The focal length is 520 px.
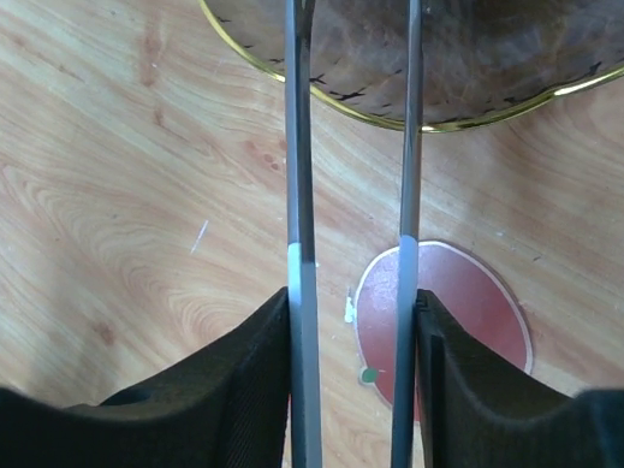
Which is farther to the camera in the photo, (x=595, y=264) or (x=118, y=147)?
(x=118, y=147)

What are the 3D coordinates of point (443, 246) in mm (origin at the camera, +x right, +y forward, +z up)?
(57, 217, -5)

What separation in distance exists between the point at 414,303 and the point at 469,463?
72 millimetres

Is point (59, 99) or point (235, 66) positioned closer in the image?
point (235, 66)

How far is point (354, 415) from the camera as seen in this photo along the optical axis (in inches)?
10.11

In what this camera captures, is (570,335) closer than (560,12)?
No

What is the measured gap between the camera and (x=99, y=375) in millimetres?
350

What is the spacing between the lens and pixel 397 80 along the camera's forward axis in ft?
0.627

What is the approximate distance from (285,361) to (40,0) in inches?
11.47

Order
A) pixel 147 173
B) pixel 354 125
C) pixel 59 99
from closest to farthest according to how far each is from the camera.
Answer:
pixel 354 125
pixel 147 173
pixel 59 99

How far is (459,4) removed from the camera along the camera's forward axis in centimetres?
19.3

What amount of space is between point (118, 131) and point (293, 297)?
21.4cm

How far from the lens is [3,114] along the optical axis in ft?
1.145

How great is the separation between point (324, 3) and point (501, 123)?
0.280 ft

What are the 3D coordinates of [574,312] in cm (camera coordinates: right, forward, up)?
(10.5, 19.5, -3.1)

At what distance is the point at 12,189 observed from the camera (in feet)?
1.175

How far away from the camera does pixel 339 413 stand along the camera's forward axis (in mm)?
261

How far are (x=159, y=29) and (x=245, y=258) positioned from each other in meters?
0.125

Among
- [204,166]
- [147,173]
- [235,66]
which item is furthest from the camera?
[147,173]

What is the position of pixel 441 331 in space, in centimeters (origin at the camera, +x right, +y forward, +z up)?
(2.7, 10.6, -2.0)

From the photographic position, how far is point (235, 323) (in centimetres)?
28.5

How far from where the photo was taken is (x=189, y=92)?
0.272 metres

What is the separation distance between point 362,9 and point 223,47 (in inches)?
3.26
